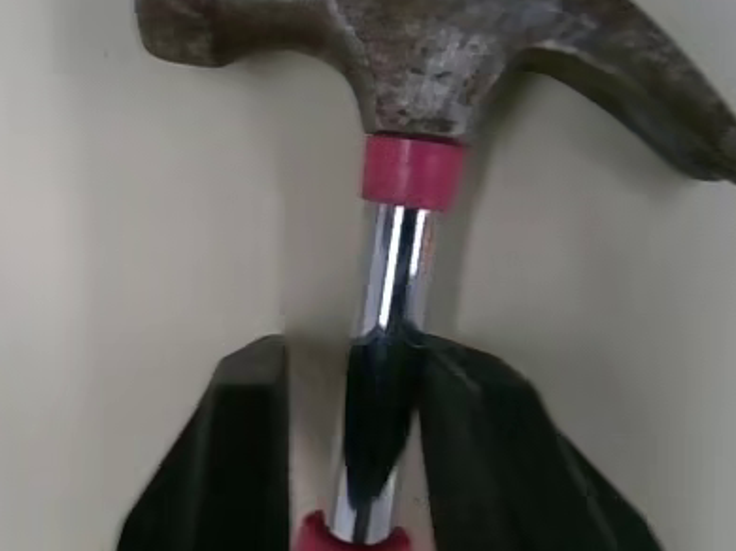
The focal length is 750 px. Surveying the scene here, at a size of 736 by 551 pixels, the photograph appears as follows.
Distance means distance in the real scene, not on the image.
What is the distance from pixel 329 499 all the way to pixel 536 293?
1.51 inches

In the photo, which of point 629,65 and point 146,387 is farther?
point 146,387

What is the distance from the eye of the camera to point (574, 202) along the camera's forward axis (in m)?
0.10

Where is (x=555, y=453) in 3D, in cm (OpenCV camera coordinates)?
(1.8, 1.7, 7.3)

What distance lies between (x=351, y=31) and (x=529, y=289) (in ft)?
0.14

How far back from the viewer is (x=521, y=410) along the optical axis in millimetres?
77

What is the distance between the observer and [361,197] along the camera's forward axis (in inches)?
3.95

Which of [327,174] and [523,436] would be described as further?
[327,174]

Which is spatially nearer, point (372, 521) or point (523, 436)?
point (523, 436)

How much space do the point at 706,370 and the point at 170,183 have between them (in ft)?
0.24

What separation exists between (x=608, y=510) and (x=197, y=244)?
60 millimetres

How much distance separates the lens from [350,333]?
103mm

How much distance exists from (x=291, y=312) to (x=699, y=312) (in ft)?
0.17

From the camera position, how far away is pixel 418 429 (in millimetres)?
97

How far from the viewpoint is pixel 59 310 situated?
102 millimetres

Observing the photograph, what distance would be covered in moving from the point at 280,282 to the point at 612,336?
0.145 ft

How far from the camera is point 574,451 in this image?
0.249 feet

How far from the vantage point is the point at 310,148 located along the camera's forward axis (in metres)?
0.10

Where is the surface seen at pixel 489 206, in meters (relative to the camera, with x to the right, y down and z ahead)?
(0.016, -0.009, 0.100)

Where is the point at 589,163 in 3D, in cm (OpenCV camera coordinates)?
(2.8, -1.4, 9.8)

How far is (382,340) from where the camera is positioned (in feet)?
0.30
